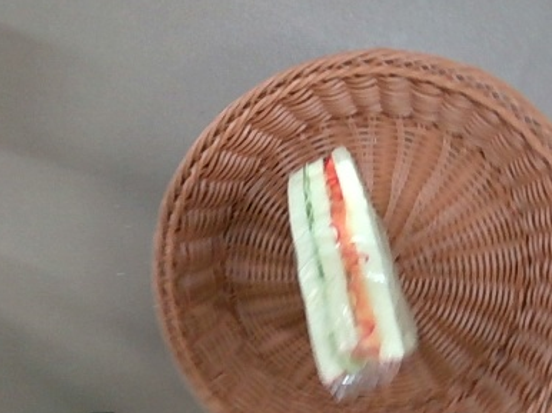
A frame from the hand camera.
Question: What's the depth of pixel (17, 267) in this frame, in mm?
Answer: 452

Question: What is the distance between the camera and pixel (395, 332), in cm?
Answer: 28.8

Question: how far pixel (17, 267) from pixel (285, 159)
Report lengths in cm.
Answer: 23.2

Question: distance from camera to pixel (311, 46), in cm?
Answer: 39.1

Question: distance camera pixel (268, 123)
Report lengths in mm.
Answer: 364

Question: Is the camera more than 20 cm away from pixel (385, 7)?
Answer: Yes.

